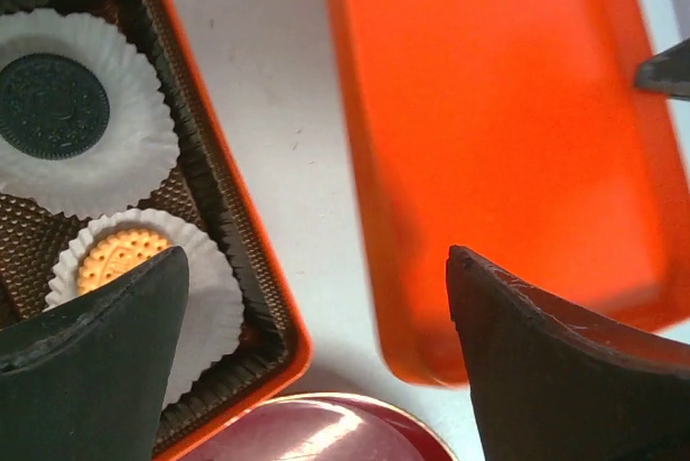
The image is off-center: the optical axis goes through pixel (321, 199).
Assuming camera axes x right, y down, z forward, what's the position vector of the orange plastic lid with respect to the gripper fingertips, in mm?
[91, -39, 71]

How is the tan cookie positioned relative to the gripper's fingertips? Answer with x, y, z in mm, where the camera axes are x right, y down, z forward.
[-85, 3, 70]

